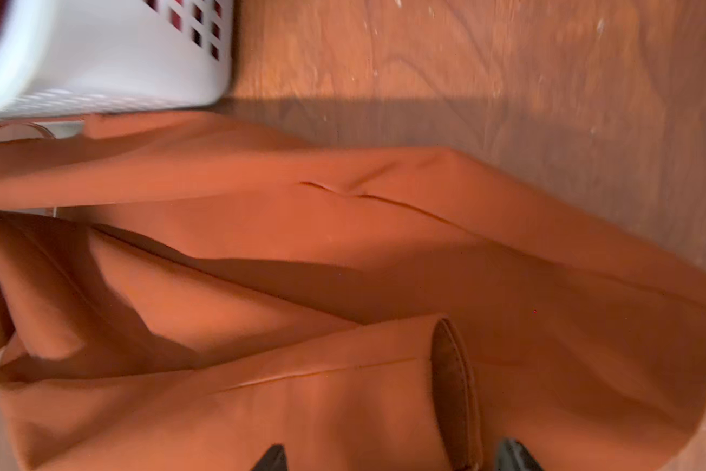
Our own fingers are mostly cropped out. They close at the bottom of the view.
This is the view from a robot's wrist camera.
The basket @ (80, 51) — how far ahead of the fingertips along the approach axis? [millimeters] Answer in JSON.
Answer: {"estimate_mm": 82}
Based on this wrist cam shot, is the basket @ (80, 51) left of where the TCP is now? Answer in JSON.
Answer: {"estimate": true}
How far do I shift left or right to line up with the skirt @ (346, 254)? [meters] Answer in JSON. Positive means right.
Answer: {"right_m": -0.028}
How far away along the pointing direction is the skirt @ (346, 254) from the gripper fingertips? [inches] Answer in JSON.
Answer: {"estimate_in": 3.8}
